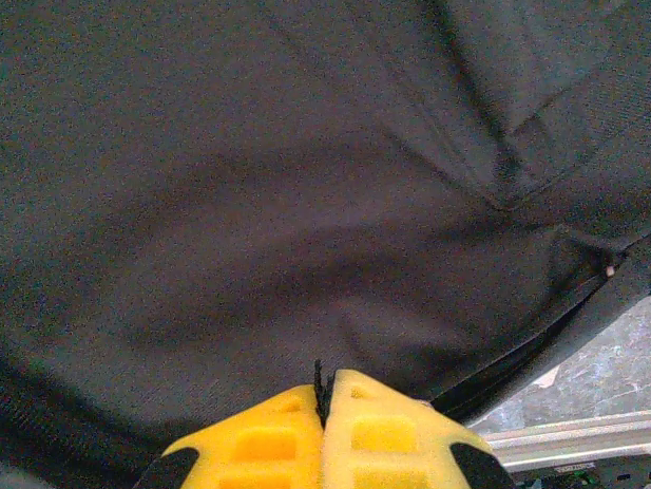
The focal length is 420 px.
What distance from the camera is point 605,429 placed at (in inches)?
15.67

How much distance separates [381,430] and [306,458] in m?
0.016

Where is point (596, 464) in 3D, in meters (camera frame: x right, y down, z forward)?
(0.262, 0.212, 0.401)

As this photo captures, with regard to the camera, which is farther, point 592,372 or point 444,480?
point 592,372

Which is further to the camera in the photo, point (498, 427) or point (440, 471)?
point (498, 427)

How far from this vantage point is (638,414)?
405mm

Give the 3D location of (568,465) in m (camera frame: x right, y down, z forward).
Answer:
(0.230, 0.209, 0.393)

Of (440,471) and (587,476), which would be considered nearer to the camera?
(440,471)

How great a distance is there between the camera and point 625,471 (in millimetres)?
411

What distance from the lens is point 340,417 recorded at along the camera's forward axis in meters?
0.072

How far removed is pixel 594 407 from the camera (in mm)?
387

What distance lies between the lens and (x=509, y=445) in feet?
1.217

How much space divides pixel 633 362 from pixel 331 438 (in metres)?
0.435

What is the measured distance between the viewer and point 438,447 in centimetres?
6.2

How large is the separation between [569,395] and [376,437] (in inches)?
15.14

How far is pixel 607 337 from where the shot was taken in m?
0.368

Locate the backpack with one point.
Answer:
[305,201]

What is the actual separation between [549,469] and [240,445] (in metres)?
0.429
